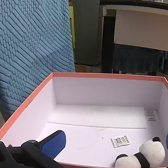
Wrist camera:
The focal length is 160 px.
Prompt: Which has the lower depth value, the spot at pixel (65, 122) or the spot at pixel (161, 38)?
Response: spot at pixel (65, 122)

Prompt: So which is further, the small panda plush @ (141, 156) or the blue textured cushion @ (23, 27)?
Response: blue textured cushion

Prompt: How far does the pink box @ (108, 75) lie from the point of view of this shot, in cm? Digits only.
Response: 42.4

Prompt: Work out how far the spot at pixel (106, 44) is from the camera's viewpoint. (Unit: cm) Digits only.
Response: 65.4

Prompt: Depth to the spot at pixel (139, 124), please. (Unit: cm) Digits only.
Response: 38.6

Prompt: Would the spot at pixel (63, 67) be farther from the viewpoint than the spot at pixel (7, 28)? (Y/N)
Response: Y

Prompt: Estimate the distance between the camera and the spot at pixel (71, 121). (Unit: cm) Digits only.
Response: 41.9

